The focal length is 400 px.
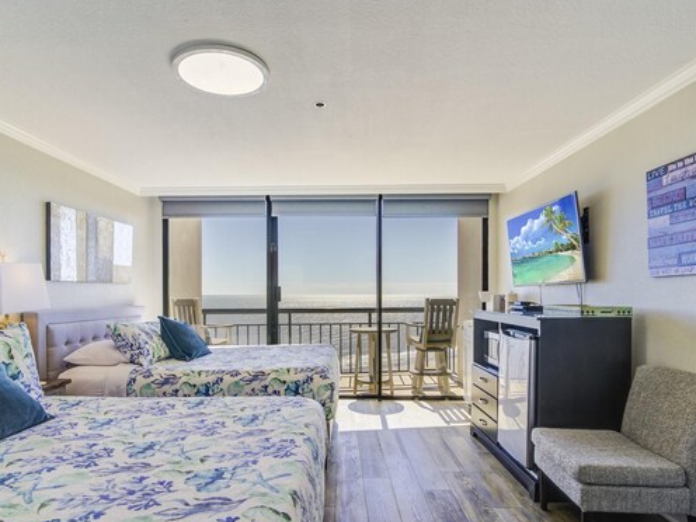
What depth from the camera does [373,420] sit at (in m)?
3.84

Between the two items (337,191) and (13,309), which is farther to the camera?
(337,191)

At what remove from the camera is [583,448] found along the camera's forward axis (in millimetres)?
2061

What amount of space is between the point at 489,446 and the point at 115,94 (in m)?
3.53

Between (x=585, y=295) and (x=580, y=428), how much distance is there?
3.51 feet

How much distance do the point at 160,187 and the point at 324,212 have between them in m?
1.90

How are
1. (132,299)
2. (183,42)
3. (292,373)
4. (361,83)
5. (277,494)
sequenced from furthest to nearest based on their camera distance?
(132,299) → (292,373) → (361,83) → (183,42) → (277,494)

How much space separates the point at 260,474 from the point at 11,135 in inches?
119

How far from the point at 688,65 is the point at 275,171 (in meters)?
3.00

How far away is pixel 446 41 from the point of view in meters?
1.85

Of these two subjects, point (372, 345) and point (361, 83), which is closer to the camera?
point (361, 83)

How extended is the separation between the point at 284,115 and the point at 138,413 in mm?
1933

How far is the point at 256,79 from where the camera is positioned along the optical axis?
2.09m

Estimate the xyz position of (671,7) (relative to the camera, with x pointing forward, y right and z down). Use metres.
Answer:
(1.68, 1.27, -1.00)

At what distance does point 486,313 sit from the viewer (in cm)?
342

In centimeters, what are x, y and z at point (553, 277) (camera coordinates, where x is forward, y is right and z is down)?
(324, 161, 13)

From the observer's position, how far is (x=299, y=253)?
497 cm

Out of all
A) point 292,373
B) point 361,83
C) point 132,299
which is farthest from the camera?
point 132,299

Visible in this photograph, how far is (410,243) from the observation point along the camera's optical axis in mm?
5109

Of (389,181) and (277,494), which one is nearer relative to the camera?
(277,494)

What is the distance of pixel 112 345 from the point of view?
9.88ft

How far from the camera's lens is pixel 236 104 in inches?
96.4

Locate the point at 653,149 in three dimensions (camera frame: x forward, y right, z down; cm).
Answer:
(247, 179, -65)
